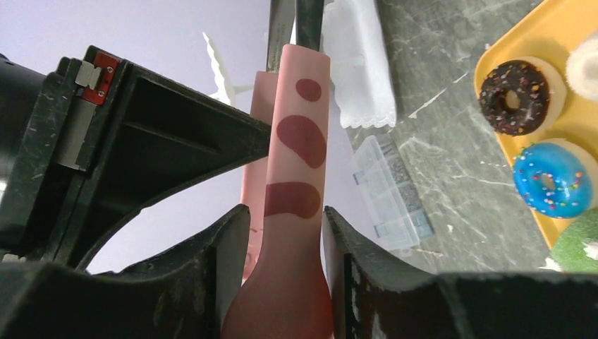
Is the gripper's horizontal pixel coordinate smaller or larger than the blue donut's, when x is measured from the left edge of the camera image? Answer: Smaller
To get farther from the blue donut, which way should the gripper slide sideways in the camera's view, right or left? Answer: Left
